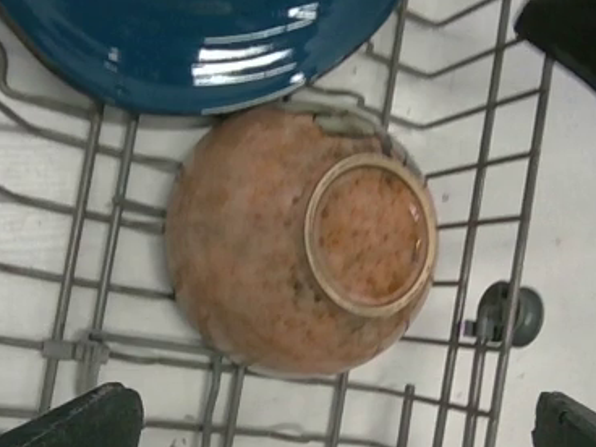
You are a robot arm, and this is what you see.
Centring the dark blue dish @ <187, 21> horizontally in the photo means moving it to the right.
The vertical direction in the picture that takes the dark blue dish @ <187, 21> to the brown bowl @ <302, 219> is down.
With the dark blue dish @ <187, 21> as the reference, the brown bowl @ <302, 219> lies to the right in the picture.
